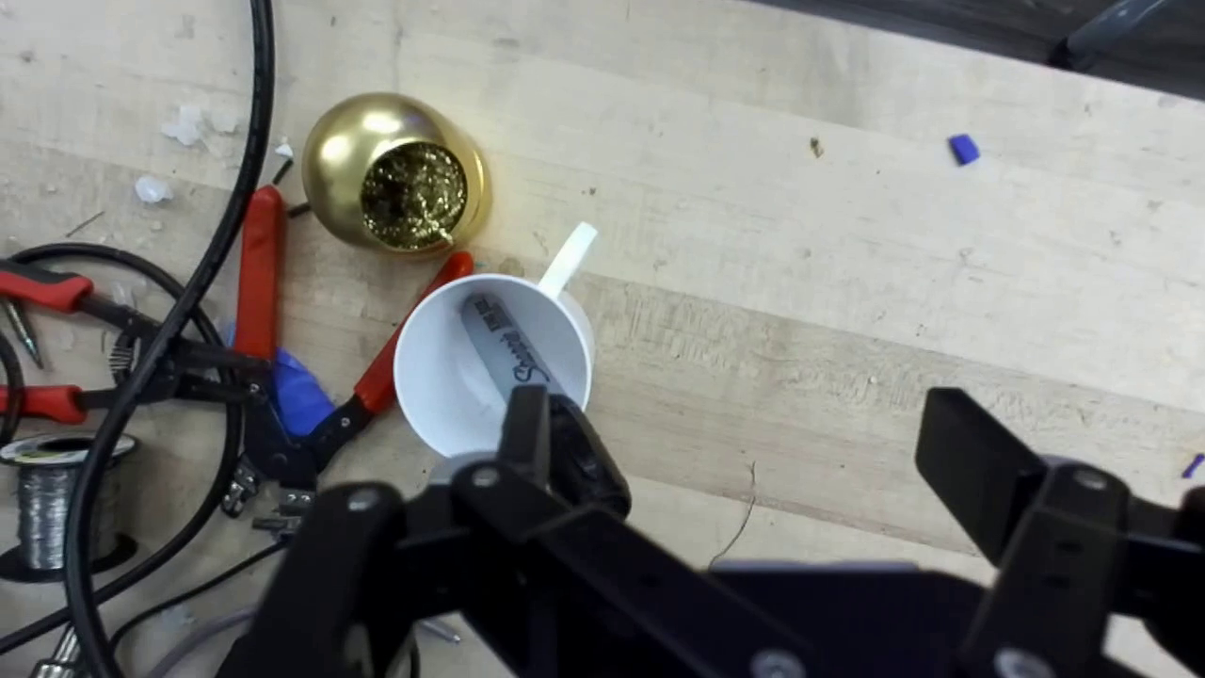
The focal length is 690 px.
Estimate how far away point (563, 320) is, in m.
0.254
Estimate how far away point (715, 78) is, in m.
0.317
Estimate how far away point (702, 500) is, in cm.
33.9
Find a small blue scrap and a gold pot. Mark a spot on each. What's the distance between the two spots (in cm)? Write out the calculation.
Small blue scrap: pixel (962, 150), depth ~ 31.3 cm
Gold pot: pixel (339, 179), depth ~ 26.4 cm
Difference across the image ~ 26.4 cm
Depth difference = 31.3 - 26.4 = 4.9 cm
Straight-line distance = sqrt(difference across the image**2 + depth difference**2) = sqrt(26.4**2 + 4.9**2) = 26.9 cm
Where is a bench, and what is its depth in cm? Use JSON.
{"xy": [753, 208], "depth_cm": 32.2}
